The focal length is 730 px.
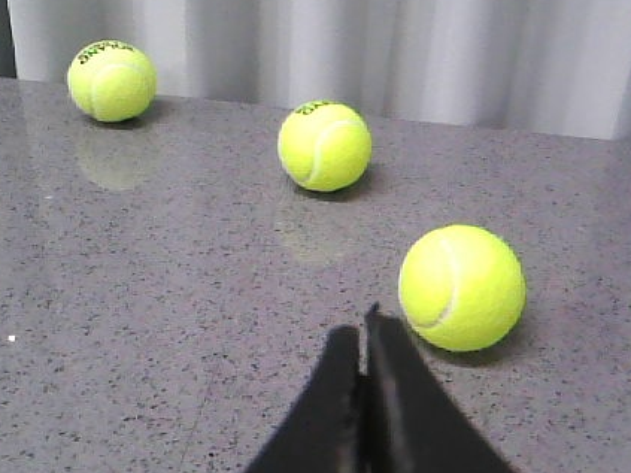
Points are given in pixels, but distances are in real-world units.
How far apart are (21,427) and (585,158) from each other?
1.587 ft

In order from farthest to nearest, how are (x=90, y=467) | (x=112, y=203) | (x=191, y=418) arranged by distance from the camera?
1. (x=112, y=203)
2. (x=191, y=418)
3. (x=90, y=467)

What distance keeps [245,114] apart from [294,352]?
12.63 inches

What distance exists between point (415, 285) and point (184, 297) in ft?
0.45

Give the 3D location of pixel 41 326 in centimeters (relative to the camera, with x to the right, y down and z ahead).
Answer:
(-14.5, 4.7, 40.7)

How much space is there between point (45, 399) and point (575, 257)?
332 millimetres

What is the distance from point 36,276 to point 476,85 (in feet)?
1.34

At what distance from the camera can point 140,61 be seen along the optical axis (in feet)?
1.98

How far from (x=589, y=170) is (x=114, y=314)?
0.40 metres

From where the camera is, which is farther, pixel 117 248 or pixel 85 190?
pixel 85 190

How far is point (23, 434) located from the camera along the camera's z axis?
13.59 inches

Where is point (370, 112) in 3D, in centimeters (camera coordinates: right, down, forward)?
(5.3, -11.9, 69.9)

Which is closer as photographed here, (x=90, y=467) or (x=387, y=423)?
(x=387, y=423)

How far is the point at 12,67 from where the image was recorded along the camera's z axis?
2.373ft

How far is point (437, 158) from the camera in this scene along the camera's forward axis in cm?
60.9

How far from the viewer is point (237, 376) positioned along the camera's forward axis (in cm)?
38.0

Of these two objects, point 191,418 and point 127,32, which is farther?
point 127,32

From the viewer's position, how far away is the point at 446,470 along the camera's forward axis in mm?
75

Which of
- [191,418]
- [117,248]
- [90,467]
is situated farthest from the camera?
[117,248]

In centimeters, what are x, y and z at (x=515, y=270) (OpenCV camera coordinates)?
(10.5, 1.8, 38.3)

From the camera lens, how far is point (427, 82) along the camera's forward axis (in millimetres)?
670

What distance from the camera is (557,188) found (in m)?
0.57

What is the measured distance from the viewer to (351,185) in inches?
21.95
